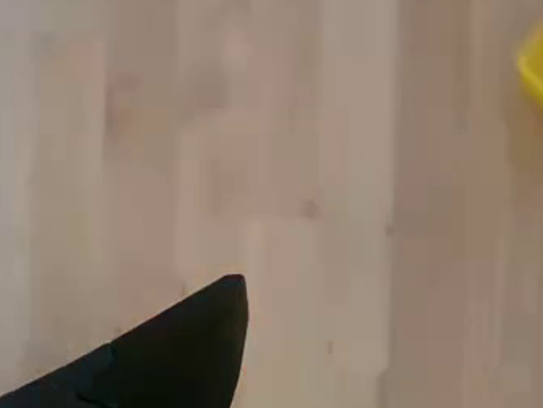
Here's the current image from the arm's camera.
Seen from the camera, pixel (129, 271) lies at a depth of 36.1 cm.
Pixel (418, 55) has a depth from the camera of 32.5 cm.
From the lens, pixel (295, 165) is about 34.0 cm away.
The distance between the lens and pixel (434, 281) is 32.5 cm.
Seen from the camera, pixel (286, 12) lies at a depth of 34.0 cm.
